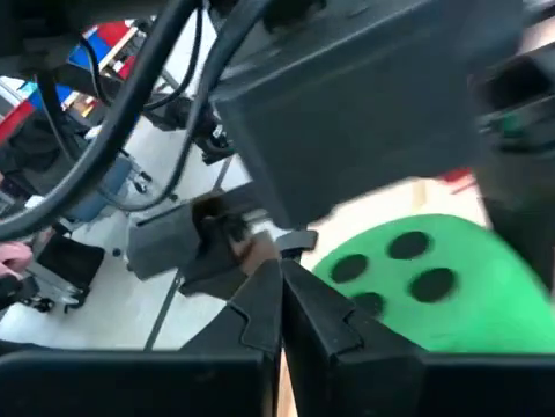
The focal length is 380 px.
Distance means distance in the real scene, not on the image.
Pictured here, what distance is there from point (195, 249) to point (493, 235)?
10.9cm

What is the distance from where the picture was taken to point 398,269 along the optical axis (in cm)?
14.7

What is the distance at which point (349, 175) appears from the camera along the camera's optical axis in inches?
3.29

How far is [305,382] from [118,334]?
2369 mm

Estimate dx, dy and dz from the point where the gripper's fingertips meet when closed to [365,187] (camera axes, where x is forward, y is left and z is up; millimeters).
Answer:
(-24, -18, 24)

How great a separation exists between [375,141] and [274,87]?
24 millimetres

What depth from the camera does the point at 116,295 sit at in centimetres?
245.5

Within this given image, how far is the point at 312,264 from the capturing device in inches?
16.75

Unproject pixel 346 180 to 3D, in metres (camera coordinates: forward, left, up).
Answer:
(0.084, -0.015, 0.006)

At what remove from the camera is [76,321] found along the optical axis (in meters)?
2.561

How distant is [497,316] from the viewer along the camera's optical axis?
4.67 inches

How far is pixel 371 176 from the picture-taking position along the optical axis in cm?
8.4

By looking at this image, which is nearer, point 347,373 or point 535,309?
point 347,373

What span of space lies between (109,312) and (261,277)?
261.3 cm

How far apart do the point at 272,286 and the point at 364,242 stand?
91mm

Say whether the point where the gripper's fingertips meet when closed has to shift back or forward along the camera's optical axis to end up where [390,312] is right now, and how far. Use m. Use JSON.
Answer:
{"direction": "forward", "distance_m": 0.024}

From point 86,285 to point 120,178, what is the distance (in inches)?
34.60

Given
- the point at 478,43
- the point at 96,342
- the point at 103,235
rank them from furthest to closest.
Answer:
the point at 103,235, the point at 96,342, the point at 478,43

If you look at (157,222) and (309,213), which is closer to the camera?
(309,213)

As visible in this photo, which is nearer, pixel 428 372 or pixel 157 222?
pixel 428 372

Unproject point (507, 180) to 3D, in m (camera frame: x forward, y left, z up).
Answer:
(0.130, -0.075, 0.009)

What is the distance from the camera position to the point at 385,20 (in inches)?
2.63

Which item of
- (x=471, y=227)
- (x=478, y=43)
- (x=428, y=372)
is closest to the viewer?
(x=428, y=372)

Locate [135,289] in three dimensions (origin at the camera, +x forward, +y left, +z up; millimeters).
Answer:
(2357, 916, -519)

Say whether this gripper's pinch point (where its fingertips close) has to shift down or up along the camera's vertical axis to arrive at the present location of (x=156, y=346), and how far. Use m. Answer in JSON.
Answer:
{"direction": "down", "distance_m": 0.695}

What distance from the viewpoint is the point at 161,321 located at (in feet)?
6.588

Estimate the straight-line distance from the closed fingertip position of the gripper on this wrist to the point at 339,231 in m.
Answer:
0.332
